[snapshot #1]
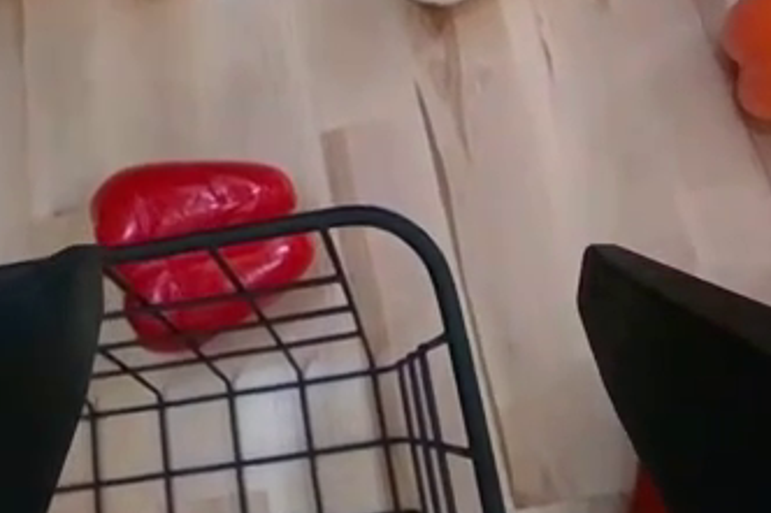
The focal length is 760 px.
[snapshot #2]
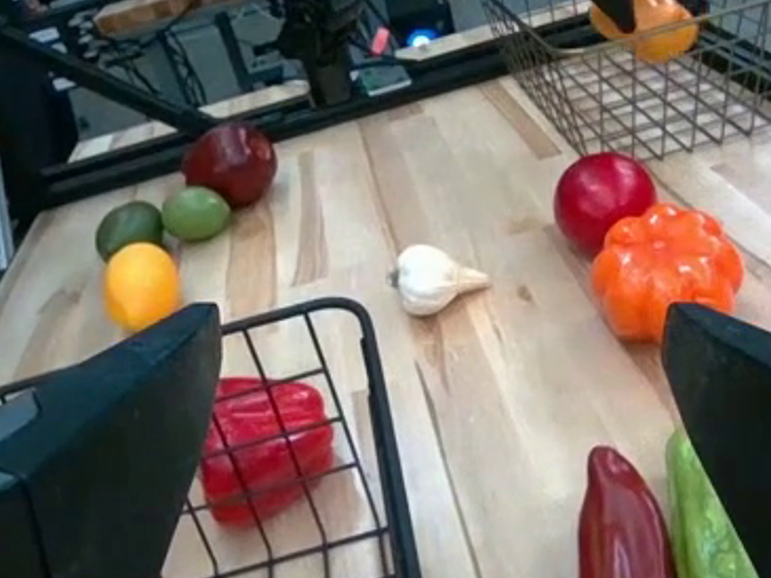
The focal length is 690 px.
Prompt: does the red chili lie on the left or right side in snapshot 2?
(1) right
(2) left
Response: (1)

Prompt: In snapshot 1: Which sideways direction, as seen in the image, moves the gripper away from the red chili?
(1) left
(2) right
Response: (2)

